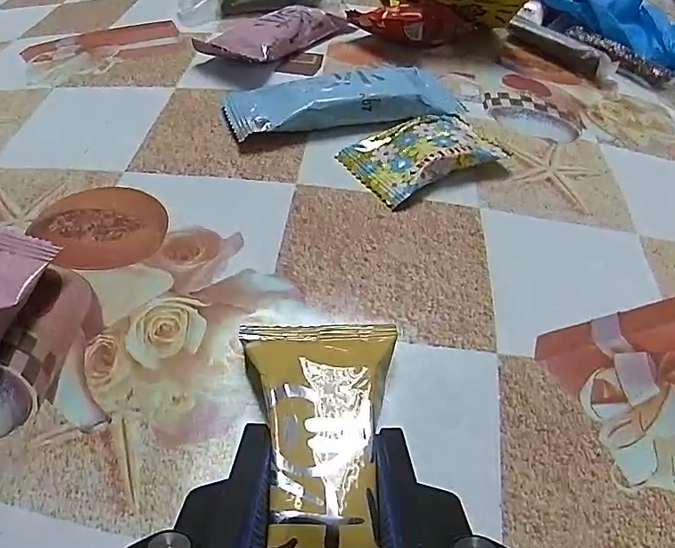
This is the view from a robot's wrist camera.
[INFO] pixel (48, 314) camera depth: 0.146m
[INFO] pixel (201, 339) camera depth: 0.145m
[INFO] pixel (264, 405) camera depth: 0.130m
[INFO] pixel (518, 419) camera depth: 0.136m
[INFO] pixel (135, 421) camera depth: 0.128m
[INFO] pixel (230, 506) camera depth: 0.088m
